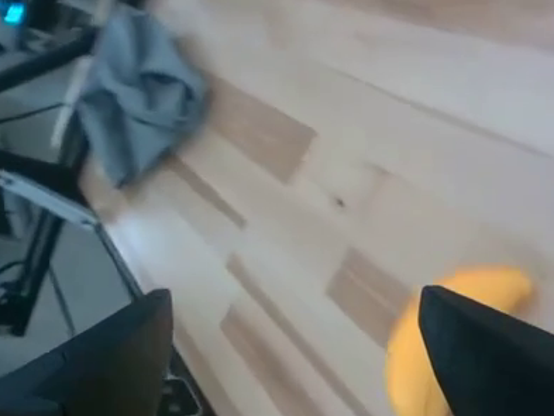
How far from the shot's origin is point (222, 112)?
1.417 feet

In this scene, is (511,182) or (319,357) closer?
(511,182)

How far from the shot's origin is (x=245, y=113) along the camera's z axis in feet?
1.33

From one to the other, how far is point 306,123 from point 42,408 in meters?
0.31

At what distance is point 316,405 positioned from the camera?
29.2 cm

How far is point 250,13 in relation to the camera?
16.90 inches

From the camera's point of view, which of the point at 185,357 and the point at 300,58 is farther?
the point at 185,357

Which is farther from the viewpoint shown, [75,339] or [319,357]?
[319,357]

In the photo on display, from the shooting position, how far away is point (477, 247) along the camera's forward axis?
0.791 feet

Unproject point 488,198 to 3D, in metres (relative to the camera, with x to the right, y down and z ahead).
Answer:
(0.109, -0.005, 0.242)

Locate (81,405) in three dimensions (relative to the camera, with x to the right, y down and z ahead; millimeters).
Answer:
(-27, 27, 61)

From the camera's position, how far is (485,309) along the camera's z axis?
90mm

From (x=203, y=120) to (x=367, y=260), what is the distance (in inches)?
9.52

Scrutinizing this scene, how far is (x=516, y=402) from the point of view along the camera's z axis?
0.07 meters

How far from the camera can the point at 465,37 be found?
27.0 centimetres

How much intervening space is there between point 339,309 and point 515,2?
200mm

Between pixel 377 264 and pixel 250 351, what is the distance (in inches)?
5.04
